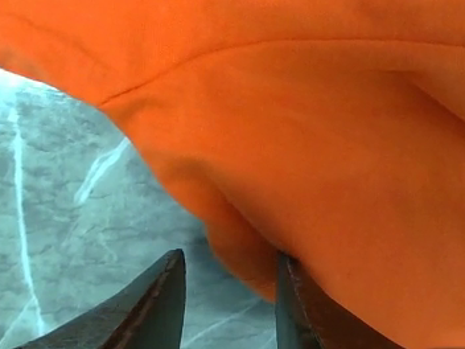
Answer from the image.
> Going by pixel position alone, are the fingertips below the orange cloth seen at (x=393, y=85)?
Yes.
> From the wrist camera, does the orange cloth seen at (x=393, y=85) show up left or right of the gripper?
It's right for the orange cloth seen at (x=393, y=85).
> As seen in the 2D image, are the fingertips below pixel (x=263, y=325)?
No.
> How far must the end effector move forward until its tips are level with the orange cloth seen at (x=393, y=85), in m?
Around 0.03 meters forward.
